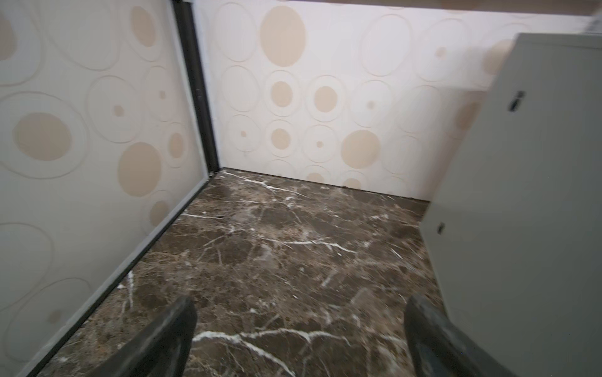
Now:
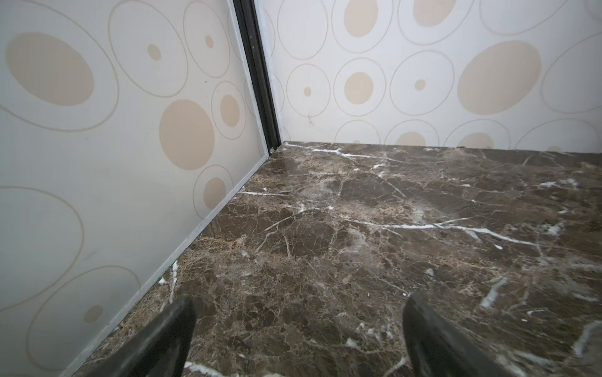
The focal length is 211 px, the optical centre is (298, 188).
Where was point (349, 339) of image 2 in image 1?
[252, 309]
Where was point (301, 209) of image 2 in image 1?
[231, 230]
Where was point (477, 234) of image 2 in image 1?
[331, 247]
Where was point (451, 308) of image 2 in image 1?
[307, 288]
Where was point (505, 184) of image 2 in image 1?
[355, 216]
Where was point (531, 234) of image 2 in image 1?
[356, 247]
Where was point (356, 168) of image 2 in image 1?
[274, 198]
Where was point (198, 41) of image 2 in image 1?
[153, 96]
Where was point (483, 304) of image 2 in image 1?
[322, 284]
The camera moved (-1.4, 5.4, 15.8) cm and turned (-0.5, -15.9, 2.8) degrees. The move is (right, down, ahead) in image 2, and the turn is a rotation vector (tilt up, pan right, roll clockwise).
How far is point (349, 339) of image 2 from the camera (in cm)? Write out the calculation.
Match in image 1: (252, 309)
Lens distortion: small, but non-square pixels can throw off triangulation
Estimated depth ≈ 17.9 cm
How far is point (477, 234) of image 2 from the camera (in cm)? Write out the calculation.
Match in image 1: (331, 247)
Lens distortion: small
Corrected for the turn = (331, 247) rotated by (0.5, 15.9, -2.8) degrees = (398, 247)
Shift in x = 398 − 477 = -79 px
Pixels from centre = 398 − 298 = 100 px
Depth = (focal length × move right − pixels from centre × move ahead) / shift = (211 × (-1.4) − 100 × 15.8) / (-79) = (-295.4 − 1580) / (-79) = -1875.4 / (-79) = 23.7 cm
